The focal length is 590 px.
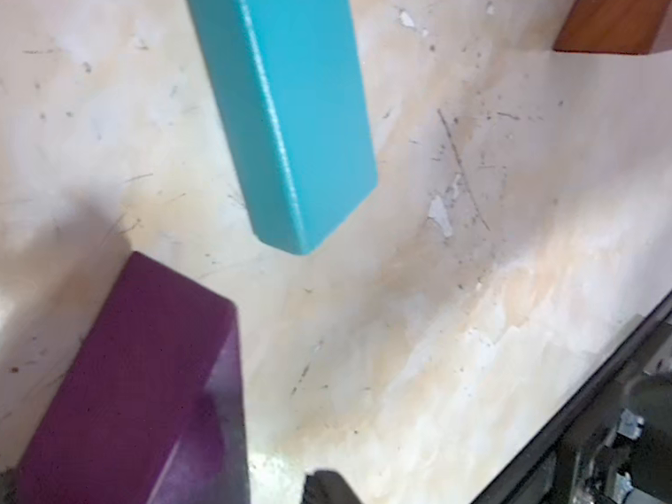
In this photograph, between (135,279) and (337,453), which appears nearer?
(135,279)

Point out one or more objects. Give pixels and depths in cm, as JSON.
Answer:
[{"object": "purple triangle block", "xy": [123, 457], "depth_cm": 9.4}]

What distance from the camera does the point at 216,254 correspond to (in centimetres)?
13.0

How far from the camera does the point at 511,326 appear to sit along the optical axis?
295 millimetres

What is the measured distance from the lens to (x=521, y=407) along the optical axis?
1.081ft

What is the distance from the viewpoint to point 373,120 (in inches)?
6.64

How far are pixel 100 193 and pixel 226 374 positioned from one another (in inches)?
1.45

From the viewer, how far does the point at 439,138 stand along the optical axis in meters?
0.20

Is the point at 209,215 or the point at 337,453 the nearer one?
the point at 209,215

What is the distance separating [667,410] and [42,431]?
135 mm

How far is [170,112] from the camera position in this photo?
0.11m

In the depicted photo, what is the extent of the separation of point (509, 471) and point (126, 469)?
0.28m

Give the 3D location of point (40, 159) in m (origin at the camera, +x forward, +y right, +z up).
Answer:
(0.089, -0.048, 0.014)

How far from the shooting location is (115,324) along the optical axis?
104 mm

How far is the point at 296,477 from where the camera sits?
0.18 meters

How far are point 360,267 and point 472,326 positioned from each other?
0.296ft

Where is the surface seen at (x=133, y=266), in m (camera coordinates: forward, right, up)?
(0.108, -0.038, -0.003)

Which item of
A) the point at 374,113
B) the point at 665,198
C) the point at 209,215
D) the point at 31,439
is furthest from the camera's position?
the point at 665,198
